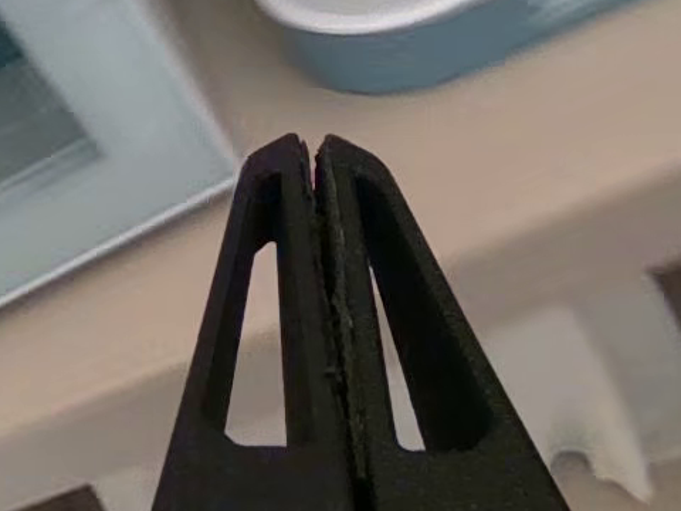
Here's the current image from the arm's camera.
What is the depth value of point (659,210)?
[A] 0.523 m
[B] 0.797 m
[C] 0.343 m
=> A
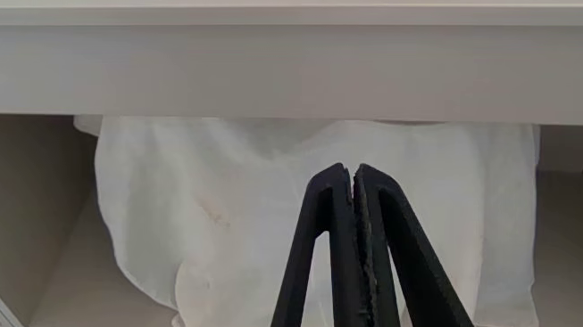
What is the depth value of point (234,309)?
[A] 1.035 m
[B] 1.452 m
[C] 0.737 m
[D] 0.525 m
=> C
